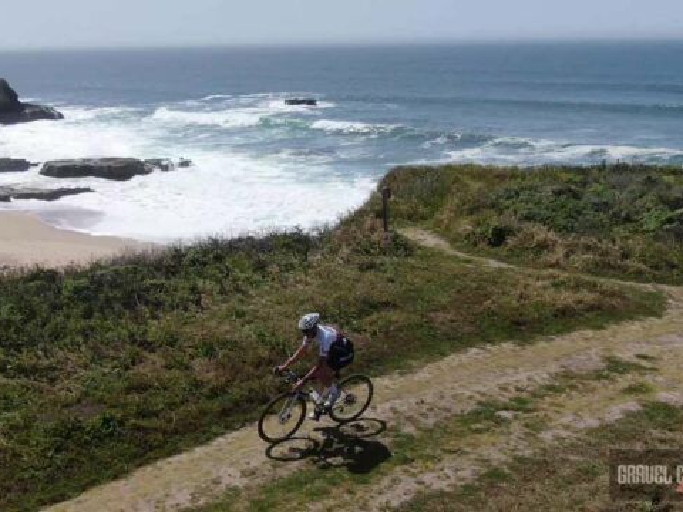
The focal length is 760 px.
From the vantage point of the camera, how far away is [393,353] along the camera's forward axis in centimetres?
1521

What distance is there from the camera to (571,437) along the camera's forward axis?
473 inches

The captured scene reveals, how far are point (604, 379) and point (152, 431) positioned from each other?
8.17m

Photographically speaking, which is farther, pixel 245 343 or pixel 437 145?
pixel 437 145

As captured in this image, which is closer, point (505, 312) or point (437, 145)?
point (505, 312)

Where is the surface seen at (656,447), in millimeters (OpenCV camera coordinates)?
(4720, 2871, 11607)

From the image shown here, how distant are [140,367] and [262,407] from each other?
2.63 metres

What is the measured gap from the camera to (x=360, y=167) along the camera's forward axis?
53.4 m

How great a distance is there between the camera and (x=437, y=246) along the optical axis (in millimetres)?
23178

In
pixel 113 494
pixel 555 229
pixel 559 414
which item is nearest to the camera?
pixel 113 494

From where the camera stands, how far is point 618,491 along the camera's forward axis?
1036 cm

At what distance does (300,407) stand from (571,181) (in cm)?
1841

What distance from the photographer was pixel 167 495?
34.6 ft

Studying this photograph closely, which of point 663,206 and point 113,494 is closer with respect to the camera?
point 113,494

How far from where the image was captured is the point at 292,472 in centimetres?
1104

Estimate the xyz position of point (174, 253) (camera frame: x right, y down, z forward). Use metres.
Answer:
(-4.52, -0.06, 20.25)

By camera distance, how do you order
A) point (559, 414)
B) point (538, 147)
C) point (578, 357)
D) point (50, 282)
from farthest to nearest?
1. point (538, 147)
2. point (50, 282)
3. point (578, 357)
4. point (559, 414)

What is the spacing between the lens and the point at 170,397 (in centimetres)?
1301

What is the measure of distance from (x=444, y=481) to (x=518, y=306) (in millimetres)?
7422

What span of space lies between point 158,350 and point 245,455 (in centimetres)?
396

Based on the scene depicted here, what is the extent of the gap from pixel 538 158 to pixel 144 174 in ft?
92.4

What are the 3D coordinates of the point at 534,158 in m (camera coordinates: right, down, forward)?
(14.05, -7.12, 56.04)

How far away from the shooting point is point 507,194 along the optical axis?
26.1 m
